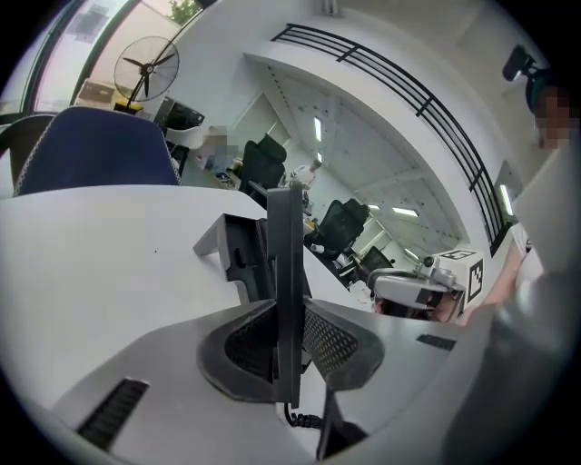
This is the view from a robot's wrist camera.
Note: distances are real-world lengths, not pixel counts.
Query: The spot at (255, 123) to the spot at (256, 242), how far?
Result: 4.69 m.
Query: So how far is the spot at (345, 133) from the spot at (183, 296)?
Result: 3.90 m.
Query: Calculate the distance from the spot at (383, 164) to the spot at (363, 172).
Result: 1.20 m.
Query: Camera distance of the spot at (345, 133)?
Result: 2.73 m.
Query: From where this photo was taken, how far away is the spot at (383, 164)?
Result: 2.60 m.
